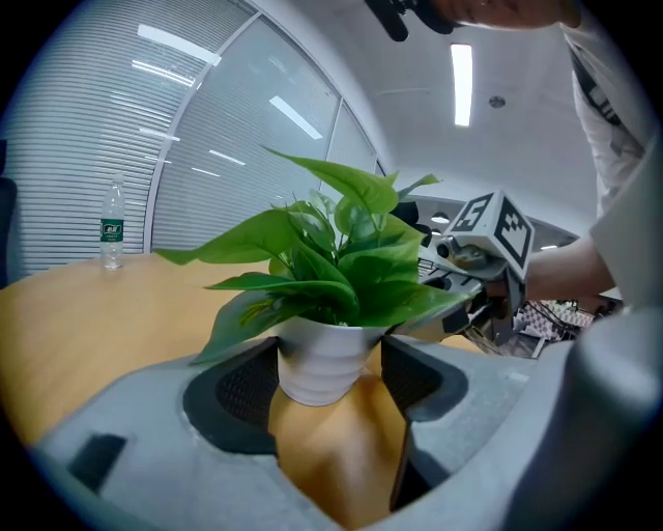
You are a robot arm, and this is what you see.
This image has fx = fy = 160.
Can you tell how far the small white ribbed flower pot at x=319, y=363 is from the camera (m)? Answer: Roughly 0.088 meters from the viewpoint.
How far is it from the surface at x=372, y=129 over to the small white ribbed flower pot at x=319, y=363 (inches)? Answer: Around 102.5 inches, point to point.
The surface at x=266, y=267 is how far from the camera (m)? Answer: The camera is 0.565 meters from the surface at x=266, y=267.
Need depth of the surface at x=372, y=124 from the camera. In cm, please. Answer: I'd estimate 173.2 centimeters.
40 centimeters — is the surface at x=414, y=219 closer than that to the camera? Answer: no
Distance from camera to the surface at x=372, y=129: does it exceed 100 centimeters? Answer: yes
